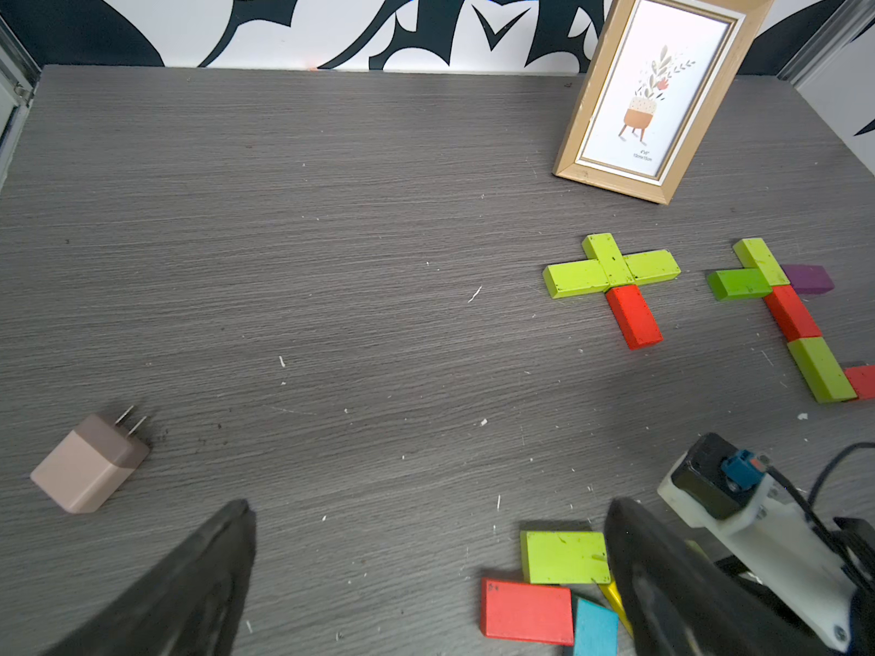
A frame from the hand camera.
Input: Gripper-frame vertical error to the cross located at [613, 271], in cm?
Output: down 4.4 cm
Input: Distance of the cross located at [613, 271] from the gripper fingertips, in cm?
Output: 35.3 cm
